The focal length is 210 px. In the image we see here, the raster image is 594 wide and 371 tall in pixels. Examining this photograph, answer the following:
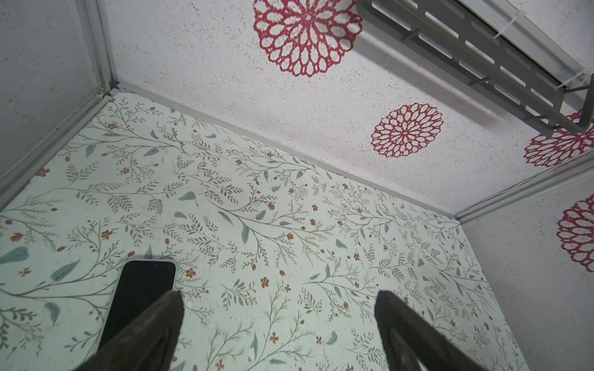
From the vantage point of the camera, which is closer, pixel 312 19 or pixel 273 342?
pixel 273 342

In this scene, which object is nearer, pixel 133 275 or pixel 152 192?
pixel 133 275

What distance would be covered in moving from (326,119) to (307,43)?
0.587 feet

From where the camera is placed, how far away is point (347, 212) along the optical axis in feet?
1.813

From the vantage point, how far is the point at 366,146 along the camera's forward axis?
608 mm

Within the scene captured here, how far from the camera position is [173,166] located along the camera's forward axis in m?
0.427

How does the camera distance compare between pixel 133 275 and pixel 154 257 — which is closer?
pixel 133 275

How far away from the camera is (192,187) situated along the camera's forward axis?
0.419 m

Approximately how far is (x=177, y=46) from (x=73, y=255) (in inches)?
15.99

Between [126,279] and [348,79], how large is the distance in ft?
1.772

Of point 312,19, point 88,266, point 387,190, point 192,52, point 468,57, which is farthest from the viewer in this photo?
point 387,190

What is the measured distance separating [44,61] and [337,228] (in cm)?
64.1

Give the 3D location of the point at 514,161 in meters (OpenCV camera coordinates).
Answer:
(0.687, -0.062, 0.607)

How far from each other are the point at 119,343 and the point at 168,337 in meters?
0.022

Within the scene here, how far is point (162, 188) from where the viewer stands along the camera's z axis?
394 millimetres

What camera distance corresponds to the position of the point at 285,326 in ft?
1.153

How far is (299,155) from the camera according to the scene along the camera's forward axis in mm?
597

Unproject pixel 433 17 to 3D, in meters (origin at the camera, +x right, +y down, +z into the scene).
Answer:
(0.238, -0.238, 0.318)

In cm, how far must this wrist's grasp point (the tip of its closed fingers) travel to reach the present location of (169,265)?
29.2

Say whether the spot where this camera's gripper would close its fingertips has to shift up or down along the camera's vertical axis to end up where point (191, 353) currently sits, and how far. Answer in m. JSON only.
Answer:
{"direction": "down", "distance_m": 0.169}

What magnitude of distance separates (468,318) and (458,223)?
0.337 meters

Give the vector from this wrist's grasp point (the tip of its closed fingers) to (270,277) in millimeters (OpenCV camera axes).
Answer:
(-16, 110, 291)

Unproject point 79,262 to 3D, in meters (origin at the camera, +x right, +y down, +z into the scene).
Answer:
(-0.280, 0.103, 0.292)

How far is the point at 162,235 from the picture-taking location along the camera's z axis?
35.3 cm

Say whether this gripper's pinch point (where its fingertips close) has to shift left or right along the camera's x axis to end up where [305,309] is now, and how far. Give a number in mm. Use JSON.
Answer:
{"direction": "right", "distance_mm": 48}

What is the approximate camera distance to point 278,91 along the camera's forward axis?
1.657ft

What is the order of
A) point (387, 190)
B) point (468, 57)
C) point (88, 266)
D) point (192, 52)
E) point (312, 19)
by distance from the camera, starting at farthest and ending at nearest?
point (387, 190) → point (192, 52) → point (312, 19) → point (468, 57) → point (88, 266)
